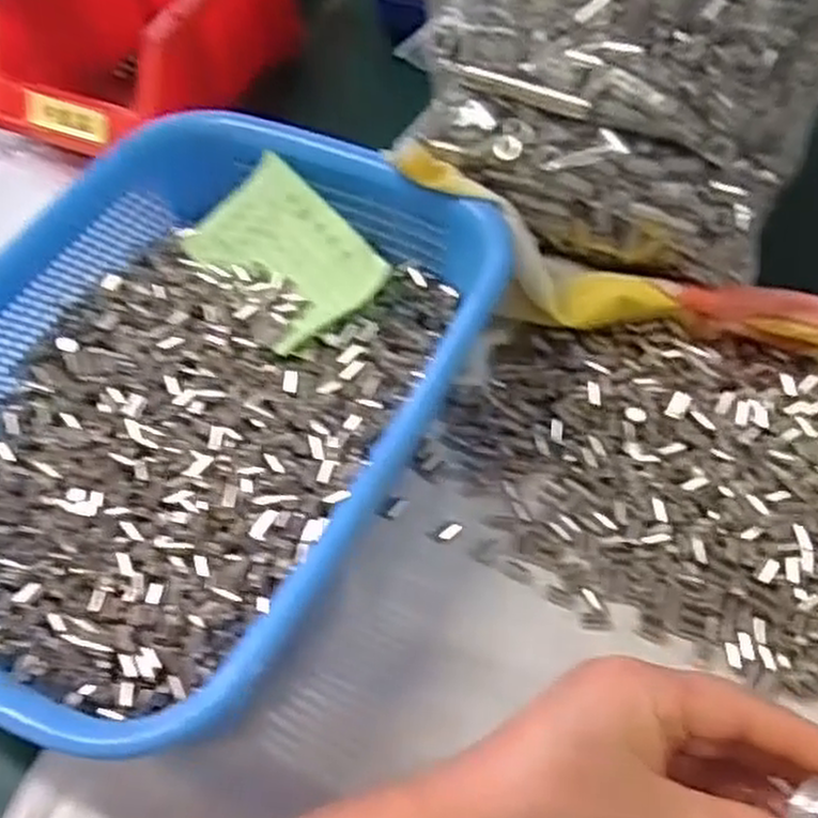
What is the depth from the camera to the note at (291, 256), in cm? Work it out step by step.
Edges: (224, 198), (345, 318)
True size across the view ≈ 8.0 cm
Apparent size = √((345 − 224)² + (318 − 198)²) = 170 px
Focal length ≈ 830 px
Distance from the camera = focal length × true size ÷ apparent size = 830 × 8.0 ÷ 170 = 39.1 cm
